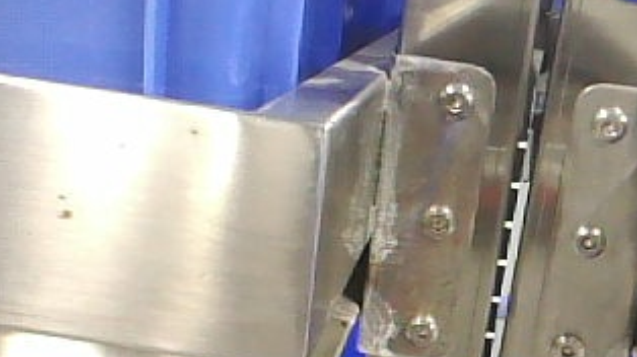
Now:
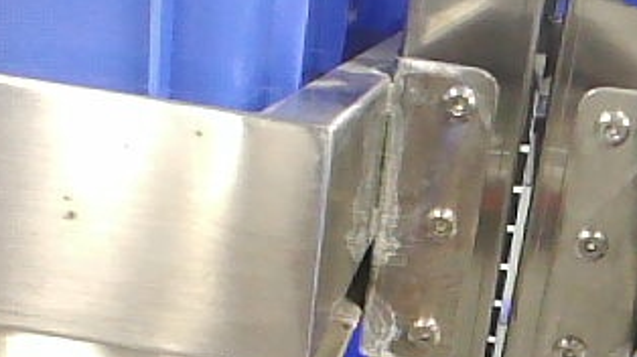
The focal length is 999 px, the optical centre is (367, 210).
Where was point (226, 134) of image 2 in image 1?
[222, 133]
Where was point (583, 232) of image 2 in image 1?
[581, 228]
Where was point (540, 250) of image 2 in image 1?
[538, 247]
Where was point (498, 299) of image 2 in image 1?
[496, 295]
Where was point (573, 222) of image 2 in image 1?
[571, 218]
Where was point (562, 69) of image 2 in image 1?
[560, 66]
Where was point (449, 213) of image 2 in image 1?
[446, 211]
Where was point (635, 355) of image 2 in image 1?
[634, 352]
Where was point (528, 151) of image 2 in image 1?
[526, 147]
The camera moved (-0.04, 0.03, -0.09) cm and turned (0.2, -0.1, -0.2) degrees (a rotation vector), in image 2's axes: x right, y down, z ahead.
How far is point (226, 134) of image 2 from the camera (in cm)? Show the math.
Same point in image 1: (222, 133)
Lens distortion: small
Without the rotation = (222, 133) rotated by (-0.2, 0.1, 0.2) degrees = (224, 136)
Disparity in x = 224 - 226 = -2 px, too small to triangulate
Estimated depth ≈ 24.9 cm
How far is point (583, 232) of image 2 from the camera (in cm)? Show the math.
Same point in image 1: (581, 228)
Lens distortion: small
Without the rotation = (581, 228) rotated by (-0.2, 0.1, 0.2) degrees = (583, 232)
Disparity in x = 583 - 583 = 0 px, too small to triangulate
Estimated depth ≈ 37.0 cm
